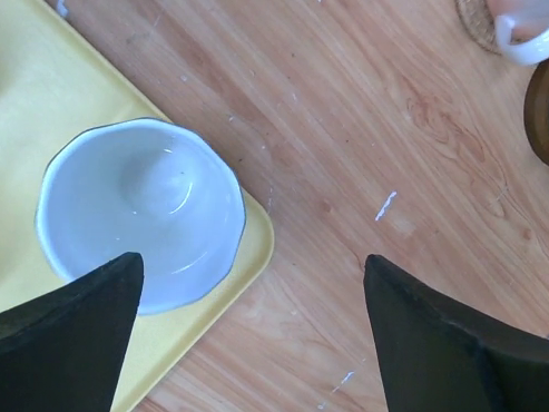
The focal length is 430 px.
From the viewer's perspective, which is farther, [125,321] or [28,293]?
[28,293]

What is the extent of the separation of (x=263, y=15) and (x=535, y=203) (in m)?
0.267

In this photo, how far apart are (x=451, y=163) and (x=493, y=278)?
11.1 cm

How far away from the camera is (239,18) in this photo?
280 millimetres

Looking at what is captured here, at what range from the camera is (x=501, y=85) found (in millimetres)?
332

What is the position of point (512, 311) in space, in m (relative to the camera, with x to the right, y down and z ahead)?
(0.208, 0.092, 0.377)

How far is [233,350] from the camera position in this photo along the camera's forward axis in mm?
323

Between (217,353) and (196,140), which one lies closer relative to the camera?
(196,140)

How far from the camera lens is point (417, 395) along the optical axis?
0.325ft

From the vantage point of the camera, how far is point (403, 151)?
324mm

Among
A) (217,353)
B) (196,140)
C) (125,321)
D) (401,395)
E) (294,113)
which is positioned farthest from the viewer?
(217,353)

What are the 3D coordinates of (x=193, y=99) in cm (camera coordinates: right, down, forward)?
(-5.3, -6.9, 28.3)

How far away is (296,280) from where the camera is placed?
12.75 inches

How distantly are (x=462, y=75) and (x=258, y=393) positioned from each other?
0.944 feet

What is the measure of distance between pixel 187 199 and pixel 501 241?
259 mm

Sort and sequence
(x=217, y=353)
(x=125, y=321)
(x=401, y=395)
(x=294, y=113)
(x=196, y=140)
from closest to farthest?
(x=401, y=395), (x=125, y=321), (x=196, y=140), (x=294, y=113), (x=217, y=353)

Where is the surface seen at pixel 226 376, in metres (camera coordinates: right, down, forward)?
(-0.036, 0.129, 0.326)

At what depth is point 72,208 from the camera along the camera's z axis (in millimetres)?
198

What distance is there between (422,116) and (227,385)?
0.250 metres

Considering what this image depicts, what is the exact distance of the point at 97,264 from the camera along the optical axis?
19.9cm

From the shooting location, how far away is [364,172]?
32.0 centimetres

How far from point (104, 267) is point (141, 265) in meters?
0.027

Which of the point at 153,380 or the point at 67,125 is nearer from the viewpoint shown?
the point at 67,125
